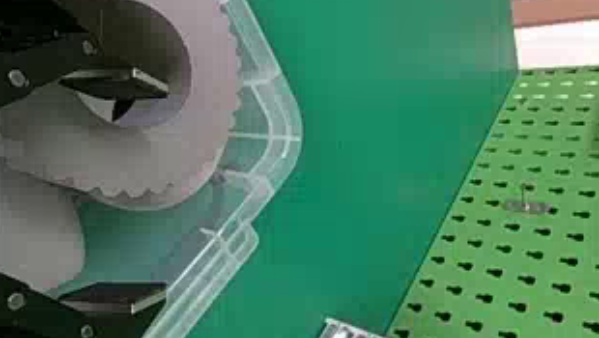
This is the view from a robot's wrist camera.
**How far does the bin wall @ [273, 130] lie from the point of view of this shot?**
Approximately 26.6 centimetres.

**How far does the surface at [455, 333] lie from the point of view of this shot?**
Approximately 58.6 centimetres.

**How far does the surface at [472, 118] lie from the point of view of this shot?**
Approximately 81.8 centimetres.

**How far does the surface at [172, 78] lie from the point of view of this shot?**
Approximately 20.2 centimetres.

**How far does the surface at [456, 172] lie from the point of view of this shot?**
Approximately 78.2 centimetres.

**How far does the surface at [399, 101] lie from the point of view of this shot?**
Approximately 61.3 centimetres.

